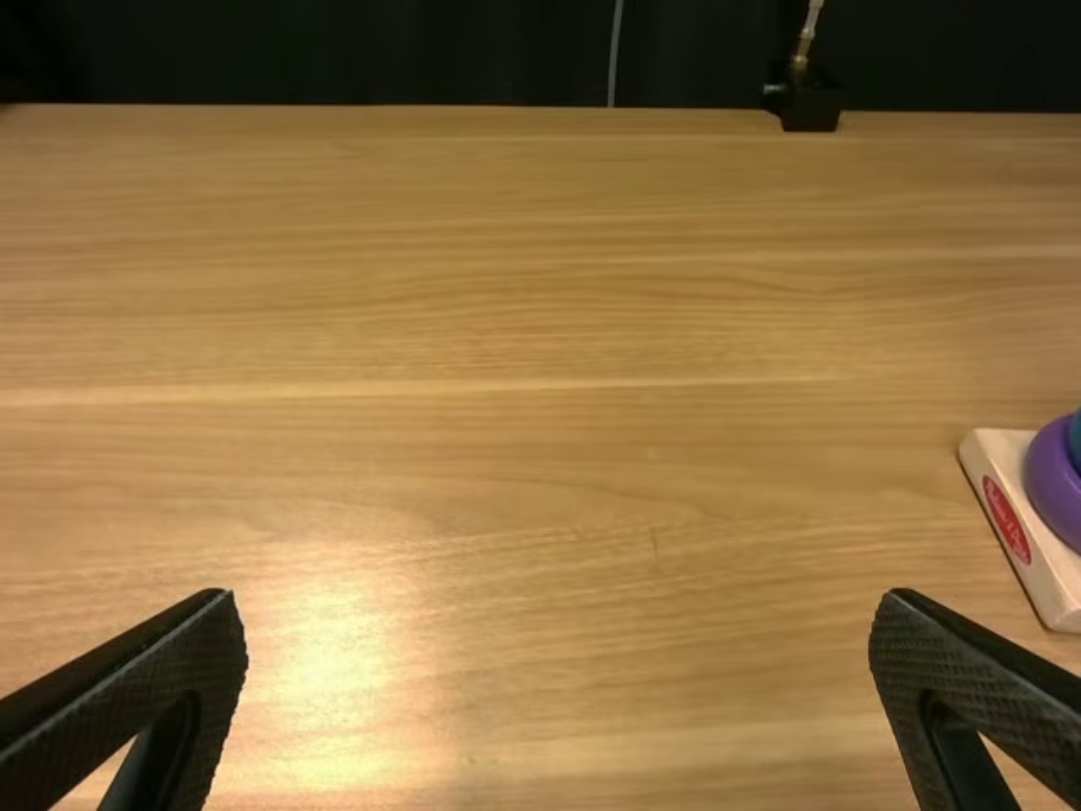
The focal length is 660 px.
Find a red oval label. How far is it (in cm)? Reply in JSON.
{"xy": [1007, 522], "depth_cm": 24.8}
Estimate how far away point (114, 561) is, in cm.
23.4
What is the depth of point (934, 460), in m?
0.28
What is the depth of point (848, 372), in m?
0.33
